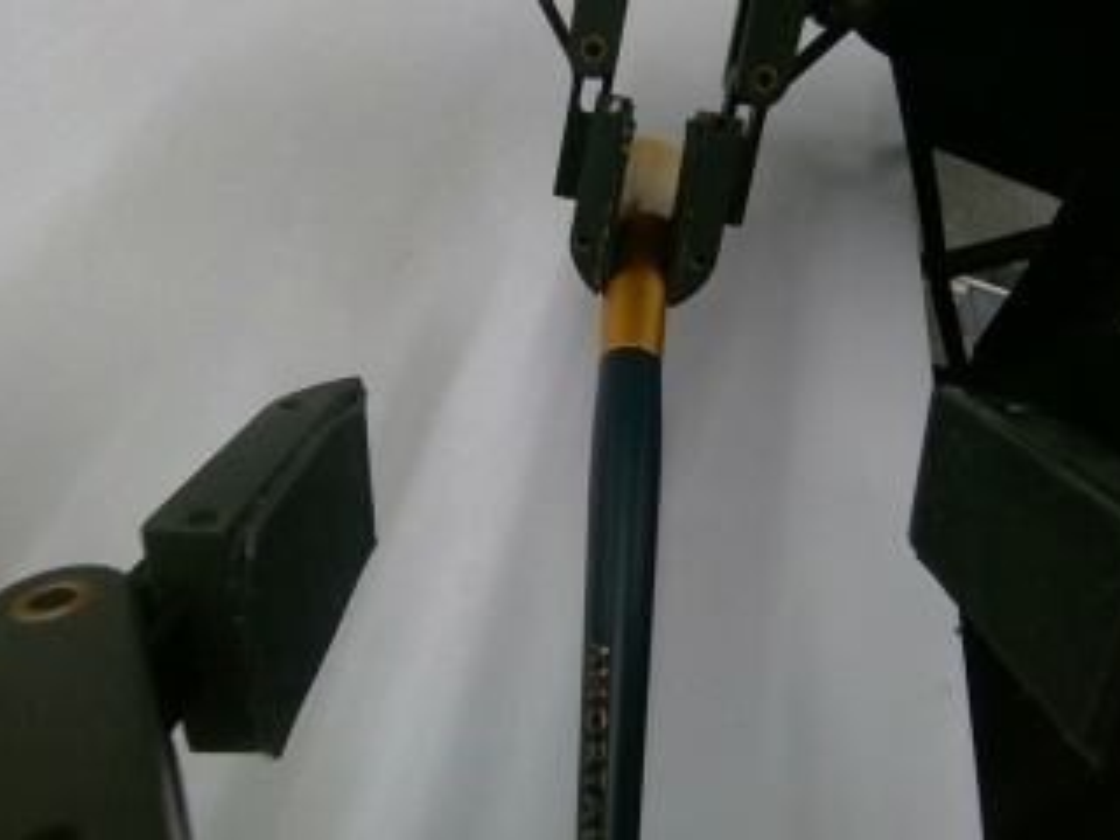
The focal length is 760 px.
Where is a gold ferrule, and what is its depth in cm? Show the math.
Location: (642, 250)
Edge pixels: (607, 285), (663, 285)
Apparent span = 663 - 607 = 56 px
Physical span ~ 1.2 cm
Depth = focal length * physical span / apparent span = 760 * 1.2 / 56 = 16.3 cm
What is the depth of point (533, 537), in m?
0.22
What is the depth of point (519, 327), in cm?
25.9
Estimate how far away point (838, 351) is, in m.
0.29
